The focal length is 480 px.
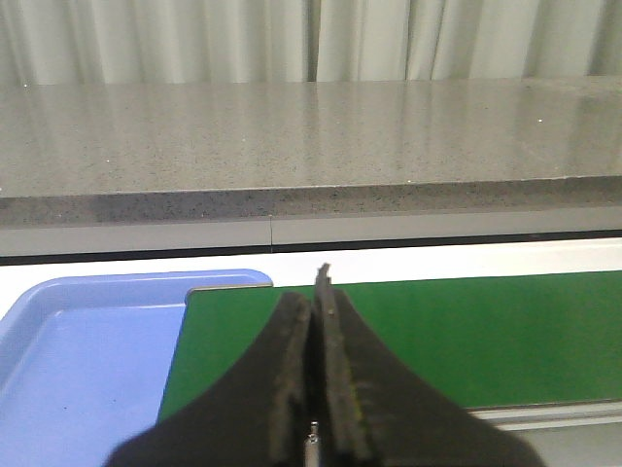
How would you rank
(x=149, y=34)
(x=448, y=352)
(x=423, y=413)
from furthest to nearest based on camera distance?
(x=149, y=34) > (x=448, y=352) > (x=423, y=413)

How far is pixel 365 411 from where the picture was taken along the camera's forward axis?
6.8 centimetres

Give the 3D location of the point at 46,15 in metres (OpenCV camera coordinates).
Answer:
(-0.589, -0.436, 1.064)

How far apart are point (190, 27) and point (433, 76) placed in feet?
1.993

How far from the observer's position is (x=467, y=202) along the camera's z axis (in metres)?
0.613

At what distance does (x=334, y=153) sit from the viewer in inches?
27.84

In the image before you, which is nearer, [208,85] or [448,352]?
[448,352]

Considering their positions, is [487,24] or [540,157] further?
[487,24]

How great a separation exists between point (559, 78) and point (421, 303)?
3.204 ft

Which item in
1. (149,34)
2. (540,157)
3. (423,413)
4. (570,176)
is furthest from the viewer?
(149,34)

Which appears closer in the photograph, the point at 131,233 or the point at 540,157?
the point at 131,233

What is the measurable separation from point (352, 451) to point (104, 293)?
513 mm

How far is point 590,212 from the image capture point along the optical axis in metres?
0.639

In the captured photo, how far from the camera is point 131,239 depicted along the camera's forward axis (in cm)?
61.1

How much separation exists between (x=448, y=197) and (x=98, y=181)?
1.460 ft

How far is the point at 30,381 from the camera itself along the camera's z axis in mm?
429

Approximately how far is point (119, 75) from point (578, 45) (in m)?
1.139

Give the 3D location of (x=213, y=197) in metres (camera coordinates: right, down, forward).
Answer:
(-0.121, -0.017, 0.587)

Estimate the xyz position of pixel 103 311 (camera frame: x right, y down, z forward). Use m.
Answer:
(-0.225, 0.108, 0.517)

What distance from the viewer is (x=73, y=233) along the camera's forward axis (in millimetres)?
600

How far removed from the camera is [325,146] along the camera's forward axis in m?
0.736

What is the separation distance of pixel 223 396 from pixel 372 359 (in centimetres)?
2.6

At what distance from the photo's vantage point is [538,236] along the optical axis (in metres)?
0.652
